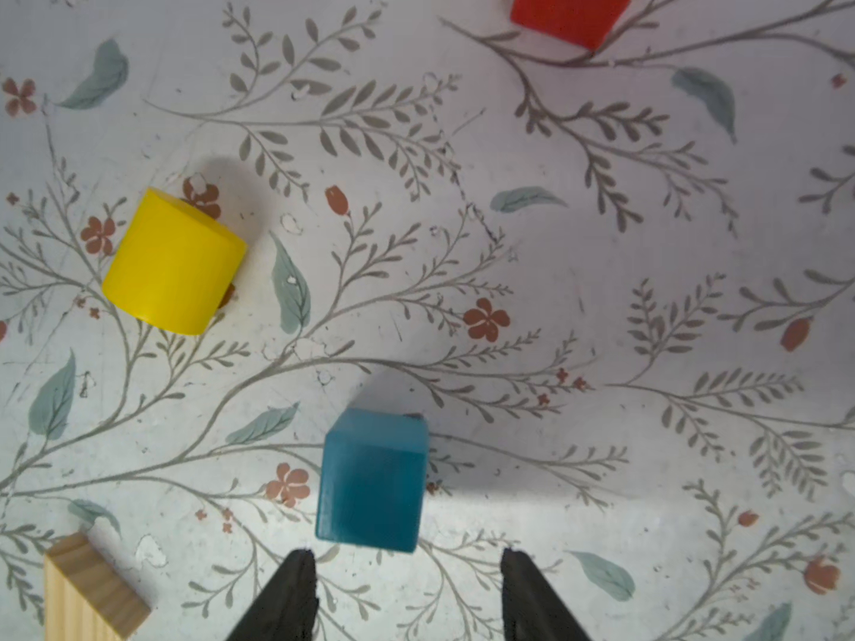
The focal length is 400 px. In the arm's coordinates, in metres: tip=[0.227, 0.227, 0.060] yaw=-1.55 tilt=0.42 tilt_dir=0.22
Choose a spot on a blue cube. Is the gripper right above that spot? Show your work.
Blue cube: pixel (374, 461)
Where the gripper would land: (409, 533)
Error right in the image ≈ -0.010 m
Error up in the image ≈ 0.019 m
Image right, in the arm's axes = (cos(yaw), sin(yaw)) = (cos(-1.55), sin(-1.55)) = (0.021, -1.000)
Image up, in the arm's axes = (-sin(yaw), cos(yaw)) = (1.000, 0.021)
Move = error right × image right + error up × image up = -0.010 × (0.021, -1.000) + 0.019 × (1.000, 0.021) = (0.019, 0.010) m
Target = tip + move = (0.227, 0.227) + (0.019, 0.010) = (0.246, 0.237) m
Length of the move = √(0.019² + 0.010²) = 0.021 m
Lined up (within 0.02 m)? 0.021 ≥ 0.02, so no
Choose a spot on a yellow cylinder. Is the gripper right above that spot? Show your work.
Yellow cylinder: pixel (180, 256)
Where the gripper would land: (409, 533)
Error right in the image ≈ -0.062 m
Error up in the image ≈ 0.073 m
Image right, in the arm's axes = (cos(yaw), sin(yaw)) = (cos(-1.55), sin(-1.55)) = (0.021, -1.000)
Image up, in the arm's axes = (-sin(yaw), cos(yaw)) = (1.000, 0.021)
Move = error right × image right + error up × image up = -0.062 × (0.021, -1.000) + 0.073 × (1.000, 0.021) = (0.072, 0.064) m
Target = tip + move = (0.227, 0.227) + (0.072, 0.064) = (0.299, 0.291) m
Length of the move = √(0.072² + 0.064²) = 0.096 m
Lined up (within 0.02 m)? 0.096 ≥ 0.02, so no
